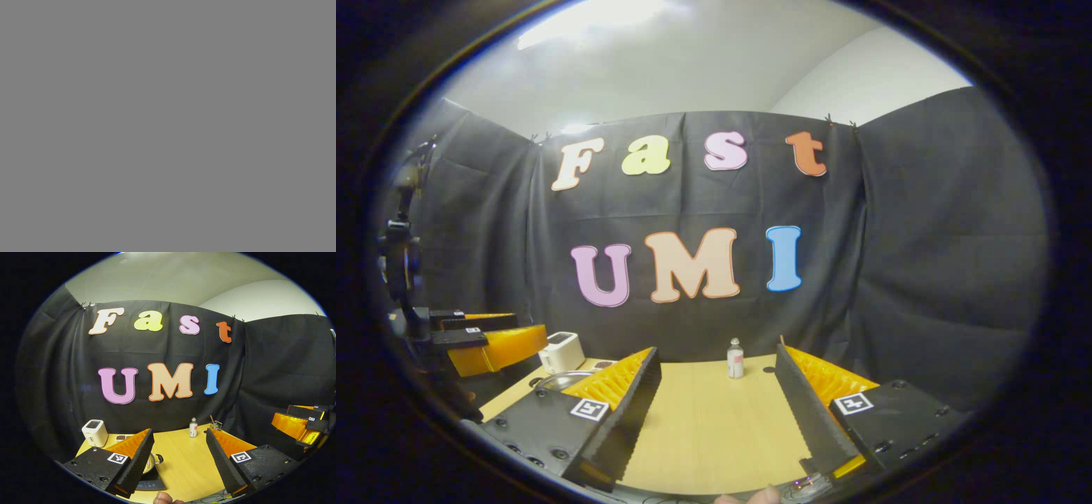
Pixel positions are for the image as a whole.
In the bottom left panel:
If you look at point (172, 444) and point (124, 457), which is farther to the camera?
point (172, 444)

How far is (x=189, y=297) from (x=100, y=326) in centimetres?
181.7

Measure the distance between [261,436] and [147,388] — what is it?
3.807 feet

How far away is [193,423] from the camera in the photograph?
0.724 m

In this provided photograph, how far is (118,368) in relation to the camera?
0.689 metres

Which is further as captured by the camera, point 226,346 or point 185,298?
point 185,298

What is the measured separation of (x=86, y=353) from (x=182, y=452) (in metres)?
0.989

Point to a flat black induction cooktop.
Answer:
(150,483)

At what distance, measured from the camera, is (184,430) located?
847mm

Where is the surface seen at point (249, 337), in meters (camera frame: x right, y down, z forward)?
(0.809, -0.481, 0.845)

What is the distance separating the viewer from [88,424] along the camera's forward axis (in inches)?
22.45

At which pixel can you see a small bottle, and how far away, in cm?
(193,427), 71.5 cm

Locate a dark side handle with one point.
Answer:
[159,457]

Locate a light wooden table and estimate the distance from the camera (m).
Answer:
(182, 458), 0.481 m

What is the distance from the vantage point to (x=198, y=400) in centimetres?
86.8

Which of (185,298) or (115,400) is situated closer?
(115,400)

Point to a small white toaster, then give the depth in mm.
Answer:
(94, 433), 485 mm

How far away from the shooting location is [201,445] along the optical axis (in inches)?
24.49

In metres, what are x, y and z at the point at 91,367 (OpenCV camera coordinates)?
(-0.533, -0.087, 0.639)

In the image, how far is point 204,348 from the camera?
0.845 metres

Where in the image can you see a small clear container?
[215,425]

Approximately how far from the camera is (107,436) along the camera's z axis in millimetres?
635

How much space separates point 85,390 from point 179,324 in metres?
0.890
